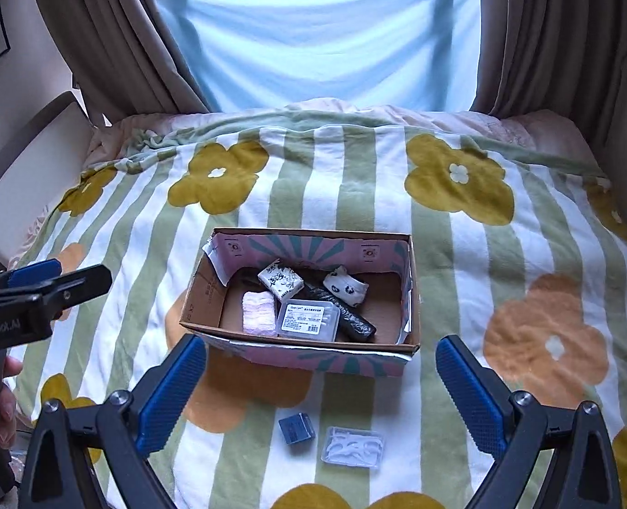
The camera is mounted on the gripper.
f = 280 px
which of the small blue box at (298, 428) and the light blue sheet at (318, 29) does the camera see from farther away It would be the light blue sheet.
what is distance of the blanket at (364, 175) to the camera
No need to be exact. Roughly 57 cm from the viewpoint.
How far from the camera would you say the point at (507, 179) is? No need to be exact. I'd estimate 48 cm.
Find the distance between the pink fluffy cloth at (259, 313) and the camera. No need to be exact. About 42 cm from the camera.
